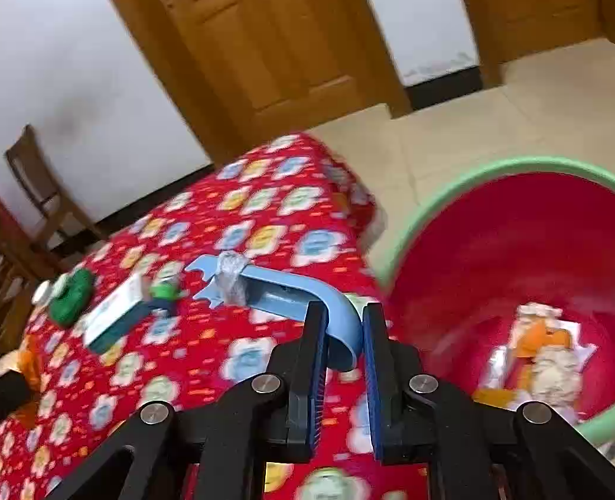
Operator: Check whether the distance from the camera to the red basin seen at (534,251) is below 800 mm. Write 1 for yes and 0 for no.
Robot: 1
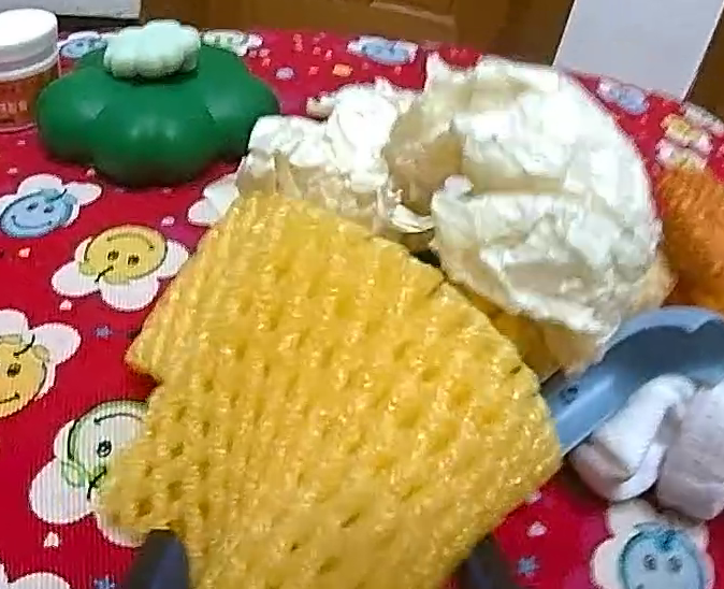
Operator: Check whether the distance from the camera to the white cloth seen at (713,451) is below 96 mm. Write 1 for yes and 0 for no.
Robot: 0
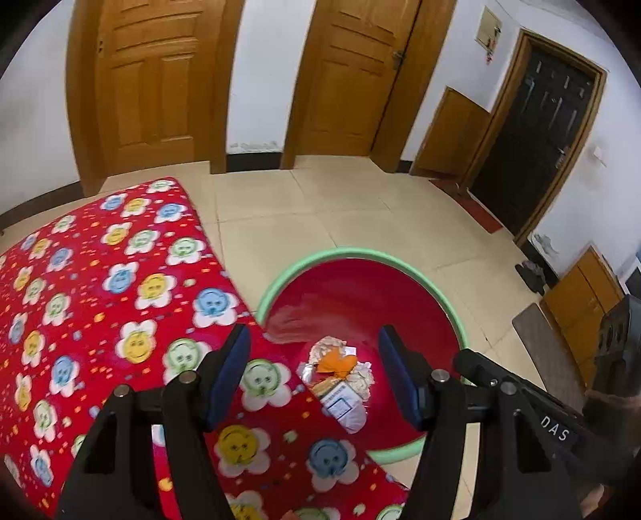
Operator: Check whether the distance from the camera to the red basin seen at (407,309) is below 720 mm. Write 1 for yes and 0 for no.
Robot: 1
